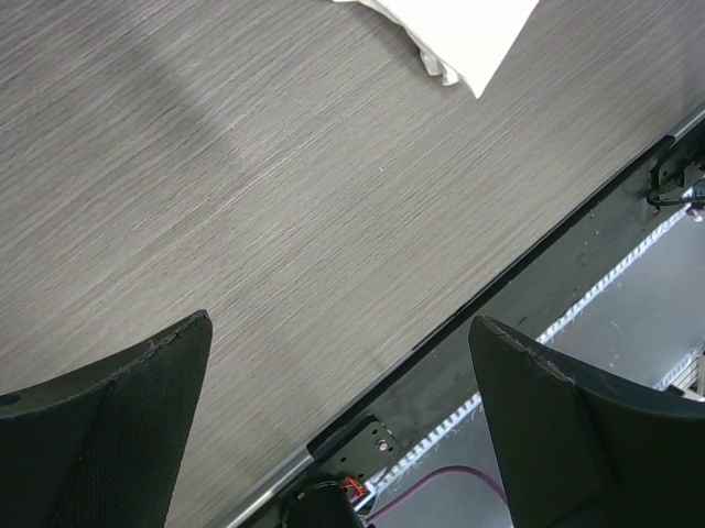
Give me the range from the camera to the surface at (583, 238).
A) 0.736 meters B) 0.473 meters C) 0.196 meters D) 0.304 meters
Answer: B
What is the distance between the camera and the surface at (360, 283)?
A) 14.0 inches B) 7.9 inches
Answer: A
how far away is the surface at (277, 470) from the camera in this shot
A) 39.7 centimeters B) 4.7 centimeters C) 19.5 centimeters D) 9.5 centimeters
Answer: A
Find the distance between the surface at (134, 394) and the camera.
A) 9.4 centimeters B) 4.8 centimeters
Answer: A
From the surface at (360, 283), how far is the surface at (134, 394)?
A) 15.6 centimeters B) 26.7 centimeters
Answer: B
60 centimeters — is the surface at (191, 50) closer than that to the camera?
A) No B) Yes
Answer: B
